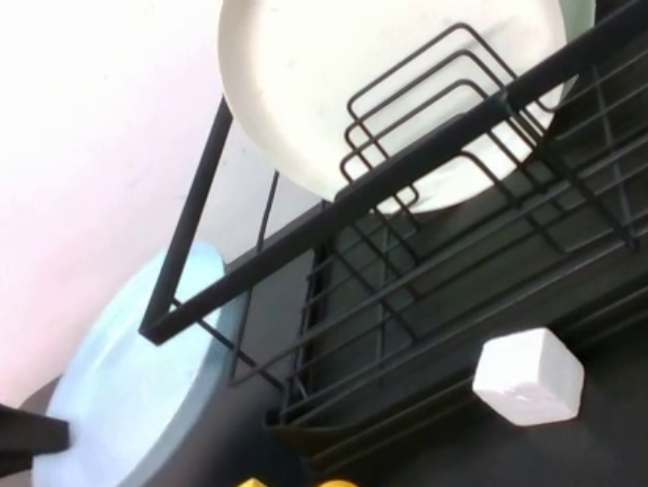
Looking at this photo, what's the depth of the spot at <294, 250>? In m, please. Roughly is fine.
Roughly 0.42 metres.
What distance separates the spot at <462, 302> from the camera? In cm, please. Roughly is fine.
Roughly 50 centimetres.
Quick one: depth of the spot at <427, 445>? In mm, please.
Roughly 457 millimetres.
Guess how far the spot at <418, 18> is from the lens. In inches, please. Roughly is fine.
Roughly 20 inches.
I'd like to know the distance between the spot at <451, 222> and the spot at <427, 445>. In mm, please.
Roughly 146 millimetres.
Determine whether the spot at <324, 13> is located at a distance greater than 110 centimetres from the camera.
No.
